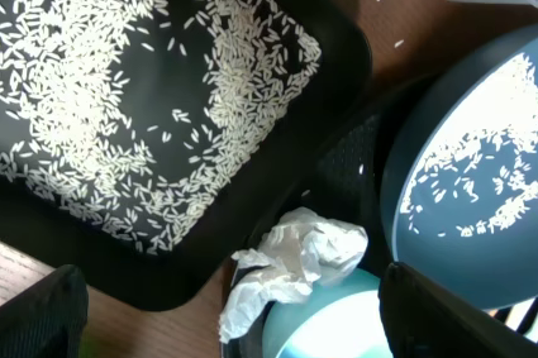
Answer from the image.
Q: Must the jaws be moved left so they line up with the white tissue near (312,248)?
A: No
Q: How far should I advance the hand so its fingertips are level with the white tissue near (312,248)?
A: 11.7 centimeters
Q: is the large blue dish near (498,267) left of the jaws
A: No
Q: How far is the large blue dish near (498,267) beyond where the jaws currently end, along the gripper axis?
A: 15.9 centimeters
